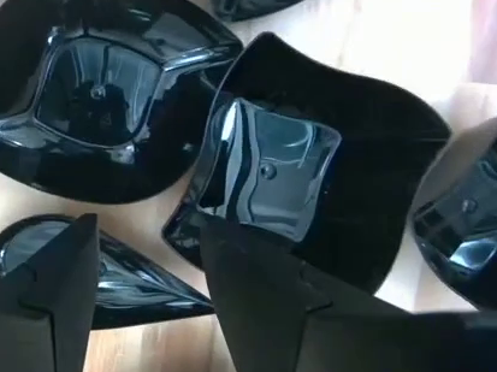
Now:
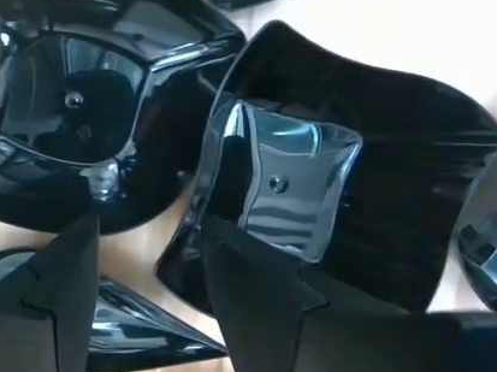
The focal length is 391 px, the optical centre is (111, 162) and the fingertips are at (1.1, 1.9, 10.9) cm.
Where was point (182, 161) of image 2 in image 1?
[186, 146]
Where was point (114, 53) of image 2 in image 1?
[138, 54]
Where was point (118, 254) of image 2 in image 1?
[131, 221]
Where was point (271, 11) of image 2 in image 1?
[264, 23]
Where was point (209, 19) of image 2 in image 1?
[214, 29]
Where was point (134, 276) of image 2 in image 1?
[143, 240]
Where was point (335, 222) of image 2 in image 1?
[316, 206]
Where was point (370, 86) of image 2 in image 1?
[345, 90]
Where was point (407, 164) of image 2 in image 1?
[372, 153]
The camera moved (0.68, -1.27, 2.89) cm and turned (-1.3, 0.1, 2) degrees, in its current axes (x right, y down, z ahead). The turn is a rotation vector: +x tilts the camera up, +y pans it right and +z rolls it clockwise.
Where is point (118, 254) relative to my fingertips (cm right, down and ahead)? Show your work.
Same point in image 1: (131, 221)
Lens distortion: small
With the camera's turn undone = (131, 221) rotated by (1.3, -0.1, -2) degrees = (132, 211)
Disparity in y = 211 - 254 = -43 px
Pixels from centre = 211 - 162 = 49 px
Depth = (focal length * move down - pixels from centre * move ahead) / disparity = (391 * (-1.27) - 49 * 2.89) / (-43) = (-496.57 - 141.61) / (-43) = -638.18 / (-43) = 14.8 cm
Right of the camera = (x - centre x) * depth / focal length = (118 - 111) * 14.8 / 391 = 0.3 cm
Down from the camera = (y - centre y) * depth / focal length = (254 - 162) * 14.8 / 391 = 3.5 cm
From the fingertips = (right, down, depth) - fingertips = (0.3, 3.5, 14.8) - (1.1, 1.9, 10.9) = (-0.8, 1.6, 3.9) cm
If I closed now, would that point be between the fingertips? no
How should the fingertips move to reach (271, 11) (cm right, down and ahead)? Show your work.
Same point in image 1: (264, 23)
Lens distortion: small
With the camera's turn undone = (264, 23) rotated by (1.3, -0.1, -2) degrees = (259, 8)
Disparity in x = 259 - 271 = -12 px
Pixels from centre = 259 - 111 = 148 px
Depth = (focal length * move right - pixels from centre * move ahead) / disparity = (391 * 0.68 - 148 * 2.89) / (-12) = (265.88 - 427.72) / (-12) = -161.84 / (-12) = 13.5 cm
Right of the camera = (x - centre x) * depth / focal length = (271 - 111) * 13.5 / 391 = 5.5 cm
Down from the camera = (y - centre y) * depth / focal length = (11 - 162) * 13.5 / 391 = -5.2 cm
From the fingertips = (right, down, depth) - fingertips = (5.5, -5.2, 13.5) - (1.1, 1.9, 10.9) = (4.4, -7.1, 2.6) cm
If I closed now, would that point be between the fingertips? no
